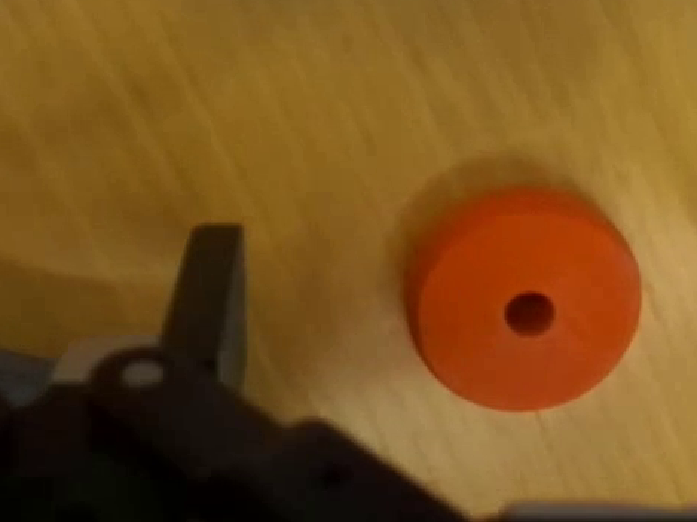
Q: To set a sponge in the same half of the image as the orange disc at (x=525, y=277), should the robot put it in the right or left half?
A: right
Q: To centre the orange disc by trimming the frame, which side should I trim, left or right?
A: left
